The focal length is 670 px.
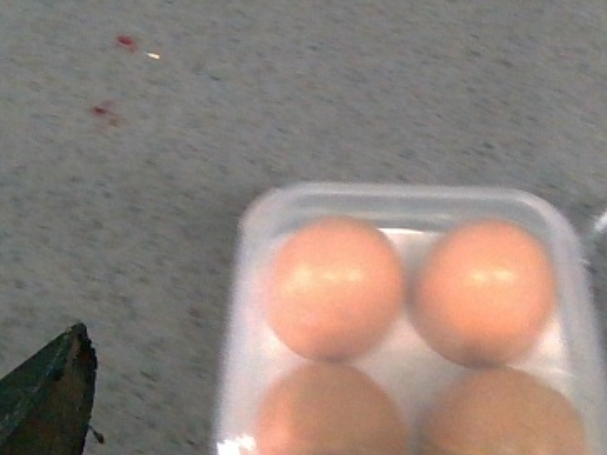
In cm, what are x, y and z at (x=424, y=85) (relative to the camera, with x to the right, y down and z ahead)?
(5.5, -6.5, 30.3)

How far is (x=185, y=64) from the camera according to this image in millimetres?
311

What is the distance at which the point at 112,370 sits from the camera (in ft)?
0.752

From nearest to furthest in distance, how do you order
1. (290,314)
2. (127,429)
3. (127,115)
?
(290,314) → (127,429) → (127,115)

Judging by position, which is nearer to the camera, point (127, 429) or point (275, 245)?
point (275, 245)

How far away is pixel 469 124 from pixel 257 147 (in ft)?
0.306

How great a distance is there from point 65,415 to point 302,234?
0.109 meters

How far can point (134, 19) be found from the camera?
33.0 cm

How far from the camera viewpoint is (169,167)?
27.7 cm

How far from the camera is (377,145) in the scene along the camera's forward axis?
282 mm

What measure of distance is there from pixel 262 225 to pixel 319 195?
19mm

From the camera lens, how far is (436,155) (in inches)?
11.02

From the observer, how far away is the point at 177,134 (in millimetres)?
287

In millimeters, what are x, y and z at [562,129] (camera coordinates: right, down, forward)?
(114, -43, 289)

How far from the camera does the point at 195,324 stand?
0.239 m

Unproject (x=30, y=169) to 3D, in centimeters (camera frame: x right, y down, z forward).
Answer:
(-11.4, -2.4, 27.7)

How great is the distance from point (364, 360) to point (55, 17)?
0.819 feet

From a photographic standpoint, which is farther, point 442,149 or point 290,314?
point 442,149

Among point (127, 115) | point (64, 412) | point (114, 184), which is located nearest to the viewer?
point (64, 412)

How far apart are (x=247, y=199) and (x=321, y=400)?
12.0cm

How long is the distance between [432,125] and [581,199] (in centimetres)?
6.8

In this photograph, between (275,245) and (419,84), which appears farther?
(419,84)

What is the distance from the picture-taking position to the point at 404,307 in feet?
0.628
